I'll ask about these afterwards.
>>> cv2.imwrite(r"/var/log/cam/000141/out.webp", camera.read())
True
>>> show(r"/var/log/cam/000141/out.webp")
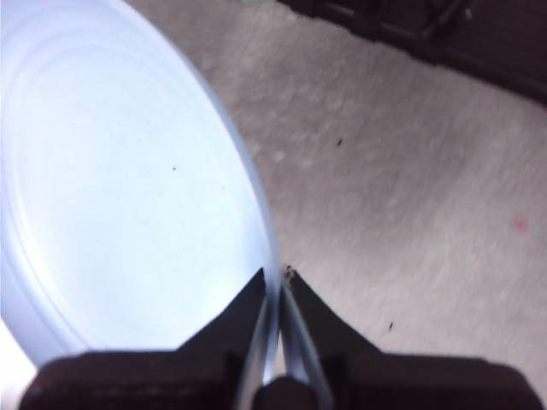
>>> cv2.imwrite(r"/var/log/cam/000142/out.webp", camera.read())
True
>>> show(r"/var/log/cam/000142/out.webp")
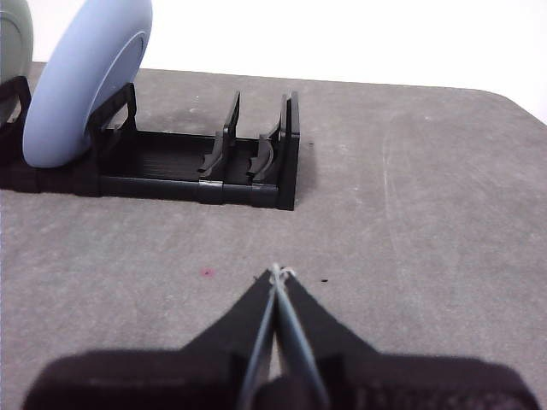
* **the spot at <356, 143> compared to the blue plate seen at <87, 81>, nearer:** The blue plate seen at <87, 81>.
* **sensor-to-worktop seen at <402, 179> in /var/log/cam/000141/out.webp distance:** 330 millimeters.
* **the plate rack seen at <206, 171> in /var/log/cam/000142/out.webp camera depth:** 376 millimeters.
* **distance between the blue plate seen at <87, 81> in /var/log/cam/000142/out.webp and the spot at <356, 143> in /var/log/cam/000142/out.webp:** 325 millimeters.
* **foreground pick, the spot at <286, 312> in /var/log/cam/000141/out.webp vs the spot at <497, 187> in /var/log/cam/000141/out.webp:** The spot at <286, 312> in /var/log/cam/000141/out.webp.
